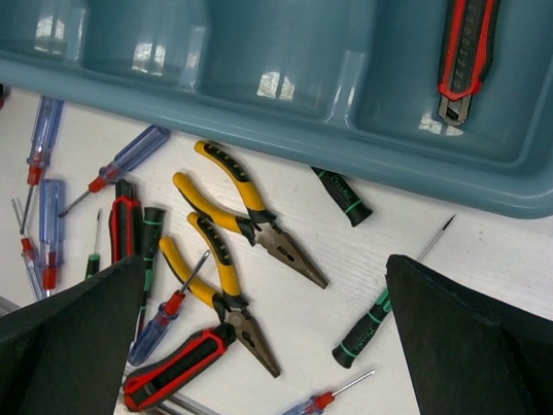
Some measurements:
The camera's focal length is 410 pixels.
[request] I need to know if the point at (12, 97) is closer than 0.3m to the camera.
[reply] no
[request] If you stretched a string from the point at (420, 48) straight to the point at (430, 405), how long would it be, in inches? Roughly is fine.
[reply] They're about 10in apart.
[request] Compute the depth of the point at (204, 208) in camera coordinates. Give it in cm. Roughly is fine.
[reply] 36cm, roughly.
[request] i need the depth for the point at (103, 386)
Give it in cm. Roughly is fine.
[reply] The depth is 11cm.
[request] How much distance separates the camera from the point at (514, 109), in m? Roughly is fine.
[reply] The camera is 0.26m from the point at (514, 109).
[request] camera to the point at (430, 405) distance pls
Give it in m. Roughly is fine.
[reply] I'd say 0.11m.
